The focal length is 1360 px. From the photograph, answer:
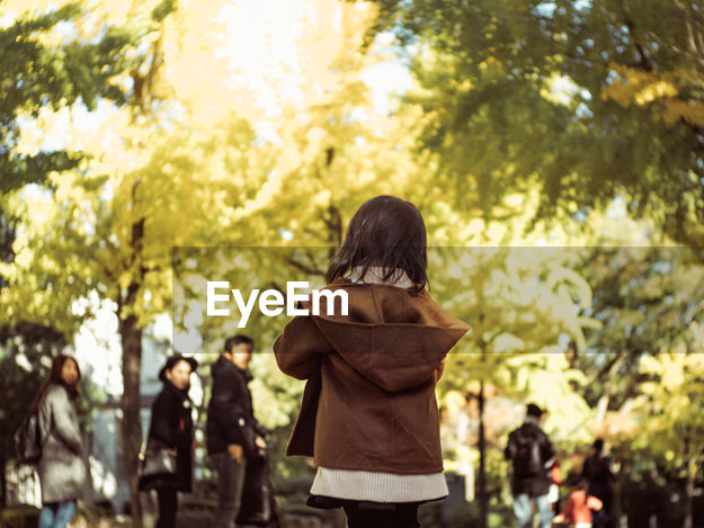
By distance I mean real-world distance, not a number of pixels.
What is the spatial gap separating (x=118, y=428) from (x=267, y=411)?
5779mm

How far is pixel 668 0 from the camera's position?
47.5 ft

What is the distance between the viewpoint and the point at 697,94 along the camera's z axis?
47.1ft

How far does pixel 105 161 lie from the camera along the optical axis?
705 inches

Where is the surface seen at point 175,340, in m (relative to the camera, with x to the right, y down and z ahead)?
(-2.89, 1.26, 22.30)

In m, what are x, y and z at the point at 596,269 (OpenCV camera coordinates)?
(6.30, 0.15, 34.85)

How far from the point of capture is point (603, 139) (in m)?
15.0

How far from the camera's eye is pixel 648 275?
34779 mm

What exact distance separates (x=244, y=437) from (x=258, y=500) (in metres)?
1.23

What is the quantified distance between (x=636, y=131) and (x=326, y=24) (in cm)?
632

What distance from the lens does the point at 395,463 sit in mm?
5412

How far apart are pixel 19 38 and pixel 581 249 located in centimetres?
1234

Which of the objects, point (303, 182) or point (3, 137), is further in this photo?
point (303, 182)

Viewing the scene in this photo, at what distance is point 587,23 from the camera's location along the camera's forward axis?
14900 millimetres

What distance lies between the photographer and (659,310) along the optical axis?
33909 mm

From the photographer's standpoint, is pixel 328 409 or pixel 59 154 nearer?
pixel 328 409

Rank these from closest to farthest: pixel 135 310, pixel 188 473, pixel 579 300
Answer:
1. pixel 188 473
2. pixel 135 310
3. pixel 579 300

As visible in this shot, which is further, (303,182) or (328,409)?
(303,182)

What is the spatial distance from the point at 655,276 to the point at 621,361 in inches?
121

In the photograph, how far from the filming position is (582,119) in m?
15.5

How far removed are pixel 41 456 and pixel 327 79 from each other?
864cm

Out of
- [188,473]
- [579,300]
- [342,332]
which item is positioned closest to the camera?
[342,332]

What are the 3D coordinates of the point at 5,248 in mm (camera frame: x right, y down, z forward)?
(-6734, -302, 26584)
